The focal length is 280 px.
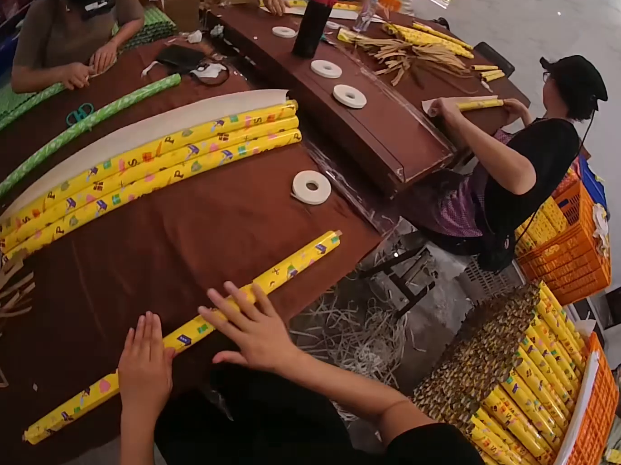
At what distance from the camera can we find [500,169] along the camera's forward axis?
512 mm

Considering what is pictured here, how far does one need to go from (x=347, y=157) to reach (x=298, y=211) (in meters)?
0.178

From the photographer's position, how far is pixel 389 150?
1.846 feet

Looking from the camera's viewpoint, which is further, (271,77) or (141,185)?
(271,77)

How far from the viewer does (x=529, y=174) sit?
0.462 metres

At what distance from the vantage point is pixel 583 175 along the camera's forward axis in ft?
3.977

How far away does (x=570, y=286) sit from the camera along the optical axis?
0.927 meters

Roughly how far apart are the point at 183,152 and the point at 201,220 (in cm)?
13.9

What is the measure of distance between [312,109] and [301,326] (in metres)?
0.899

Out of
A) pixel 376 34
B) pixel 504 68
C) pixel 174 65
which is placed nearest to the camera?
pixel 174 65

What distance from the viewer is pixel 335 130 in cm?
58.7

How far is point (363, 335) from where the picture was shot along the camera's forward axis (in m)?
1.220

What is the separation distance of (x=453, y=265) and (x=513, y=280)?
75.5 cm

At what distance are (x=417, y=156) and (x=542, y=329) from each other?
56.0 cm

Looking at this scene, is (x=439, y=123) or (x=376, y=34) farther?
(x=376, y=34)

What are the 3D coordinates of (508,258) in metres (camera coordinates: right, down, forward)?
(0.745, 0.097, 0.856)

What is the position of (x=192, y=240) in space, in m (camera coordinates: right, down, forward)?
(-0.198, 0.012, 0.438)

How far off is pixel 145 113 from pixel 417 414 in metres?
0.803

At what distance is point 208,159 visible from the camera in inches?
19.37

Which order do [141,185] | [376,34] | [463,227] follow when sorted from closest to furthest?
[141,185] < [463,227] < [376,34]

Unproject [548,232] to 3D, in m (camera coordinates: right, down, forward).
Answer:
(1.310, -0.007, 1.121)

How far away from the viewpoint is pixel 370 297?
4.354 ft
